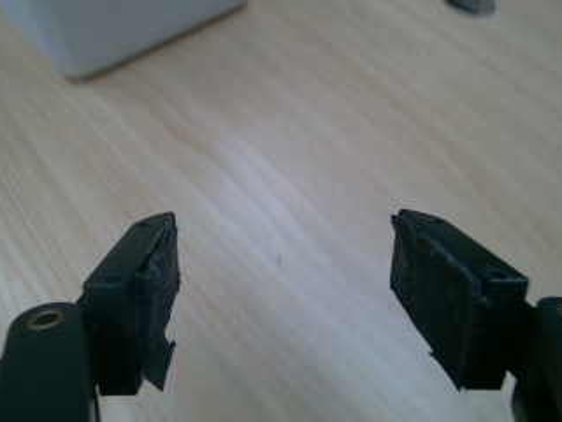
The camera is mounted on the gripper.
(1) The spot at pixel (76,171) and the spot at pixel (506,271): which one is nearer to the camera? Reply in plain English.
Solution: Between the spot at pixel (76,171) and the spot at pixel (506,271), the one closer to the camera is the spot at pixel (506,271).
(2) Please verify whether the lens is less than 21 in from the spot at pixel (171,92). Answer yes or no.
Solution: yes
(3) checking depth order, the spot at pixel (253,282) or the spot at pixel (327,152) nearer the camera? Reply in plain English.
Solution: Weighing the spot at pixel (253,282) against the spot at pixel (327,152) for camera distance, the nearer is the spot at pixel (253,282).
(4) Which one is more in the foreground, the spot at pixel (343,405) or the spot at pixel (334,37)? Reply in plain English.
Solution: Comparing how far the spot at pixel (343,405) and the spot at pixel (334,37) are from the camera, the nearer is the spot at pixel (343,405).
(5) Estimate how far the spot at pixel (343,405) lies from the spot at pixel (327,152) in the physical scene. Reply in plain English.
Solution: As the crow flies, the spot at pixel (327,152) to the spot at pixel (343,405) is 5.5 in.
